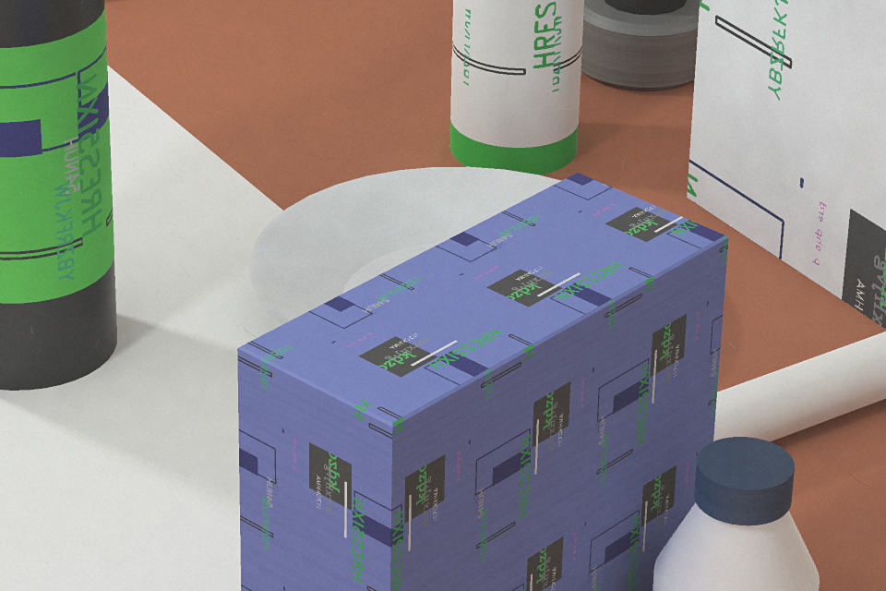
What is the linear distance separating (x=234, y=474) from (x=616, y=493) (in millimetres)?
254

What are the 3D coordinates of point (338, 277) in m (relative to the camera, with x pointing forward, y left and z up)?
(1.315, 0.044, 0.008)

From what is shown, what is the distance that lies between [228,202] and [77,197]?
0.578 ft

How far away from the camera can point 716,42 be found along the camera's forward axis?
4.412 feet

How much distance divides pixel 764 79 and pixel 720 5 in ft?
0.129

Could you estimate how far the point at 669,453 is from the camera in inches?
39.14

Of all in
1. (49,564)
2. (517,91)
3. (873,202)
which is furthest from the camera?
(517,91)

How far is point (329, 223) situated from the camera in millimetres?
1338

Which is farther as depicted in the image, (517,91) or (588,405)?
(517,91)

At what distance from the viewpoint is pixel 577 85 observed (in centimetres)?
140.8

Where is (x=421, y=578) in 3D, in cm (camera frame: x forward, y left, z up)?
(91.3, 0.6, -8.2)

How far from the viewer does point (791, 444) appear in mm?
1221

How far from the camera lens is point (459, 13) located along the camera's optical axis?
1.389 meters

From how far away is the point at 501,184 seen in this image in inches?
53.75

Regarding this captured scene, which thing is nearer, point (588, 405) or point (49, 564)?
point (588, 405)

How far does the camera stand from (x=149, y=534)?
1.158m

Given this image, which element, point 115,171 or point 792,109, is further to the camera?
point 115,171

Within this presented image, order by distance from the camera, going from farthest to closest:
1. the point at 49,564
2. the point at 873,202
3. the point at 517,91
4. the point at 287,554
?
the point at 517,91 > the point at 873,202 > the point at 49,564 > the point at 287,554

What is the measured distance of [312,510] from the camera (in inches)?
36.00

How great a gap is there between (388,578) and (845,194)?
45.2cm

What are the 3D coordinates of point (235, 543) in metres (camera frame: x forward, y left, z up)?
(1.154, 0.076, -0.091)

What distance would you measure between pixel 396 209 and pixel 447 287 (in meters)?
0.414

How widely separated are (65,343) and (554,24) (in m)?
0.278
